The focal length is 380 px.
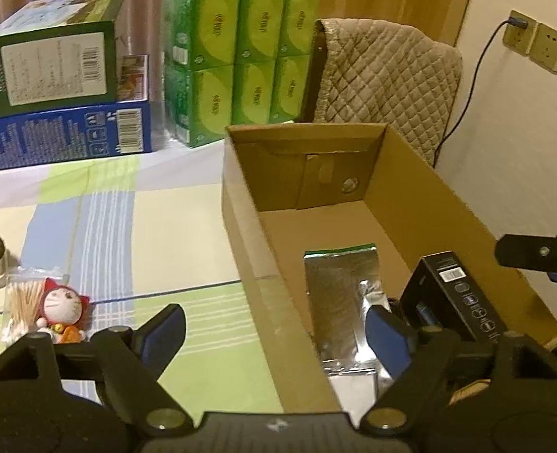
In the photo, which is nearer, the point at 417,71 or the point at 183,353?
the point at 183,353

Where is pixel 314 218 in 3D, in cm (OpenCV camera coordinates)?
(4.8, -1.1, 49.9)

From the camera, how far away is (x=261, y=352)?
0.348 metres

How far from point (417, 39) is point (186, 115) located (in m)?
0.542

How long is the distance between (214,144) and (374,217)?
0.280 meters

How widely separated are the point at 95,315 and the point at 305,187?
0.295 metres

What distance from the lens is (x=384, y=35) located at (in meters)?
0.698

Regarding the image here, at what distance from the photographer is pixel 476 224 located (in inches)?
13.16

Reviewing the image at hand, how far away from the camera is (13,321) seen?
29.6cm

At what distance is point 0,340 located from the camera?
29.4 centimetres

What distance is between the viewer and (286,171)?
45.7 cm

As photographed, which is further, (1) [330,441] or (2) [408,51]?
(2) [408,51]

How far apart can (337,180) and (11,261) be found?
0.429 meters

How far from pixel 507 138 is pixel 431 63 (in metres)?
0.249

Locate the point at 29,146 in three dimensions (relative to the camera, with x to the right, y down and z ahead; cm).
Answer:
(-37.5, -12.0, 46.9)

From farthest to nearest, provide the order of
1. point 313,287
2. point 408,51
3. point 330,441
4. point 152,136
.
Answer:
point 408,51 > point 152,136 > point 313,287 > point 330,441

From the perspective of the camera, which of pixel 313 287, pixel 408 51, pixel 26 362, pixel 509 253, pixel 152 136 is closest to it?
pixel 26 362

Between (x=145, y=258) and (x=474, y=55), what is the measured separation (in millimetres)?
859

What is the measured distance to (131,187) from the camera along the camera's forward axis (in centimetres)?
49.2

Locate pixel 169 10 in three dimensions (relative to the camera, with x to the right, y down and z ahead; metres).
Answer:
(-0.159, -0.312, 0.466)

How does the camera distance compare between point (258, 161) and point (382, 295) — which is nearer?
point (382, 295)

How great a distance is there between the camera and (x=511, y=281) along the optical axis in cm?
29.5

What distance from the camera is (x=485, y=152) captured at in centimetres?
80.7
